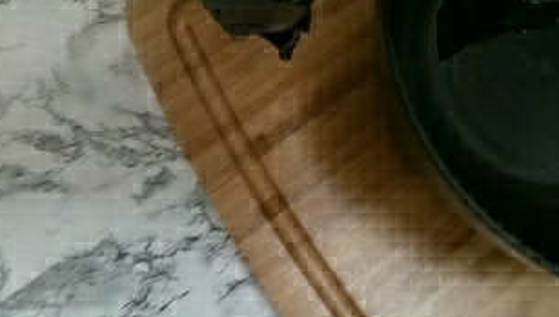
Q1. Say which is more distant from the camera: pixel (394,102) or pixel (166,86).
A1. pixel (166,86)

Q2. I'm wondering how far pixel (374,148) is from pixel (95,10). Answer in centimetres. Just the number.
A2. 13.3

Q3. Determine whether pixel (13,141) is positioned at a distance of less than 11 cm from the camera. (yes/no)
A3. no

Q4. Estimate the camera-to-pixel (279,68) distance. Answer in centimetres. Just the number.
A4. 22.3

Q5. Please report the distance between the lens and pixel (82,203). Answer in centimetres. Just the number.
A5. 22.9

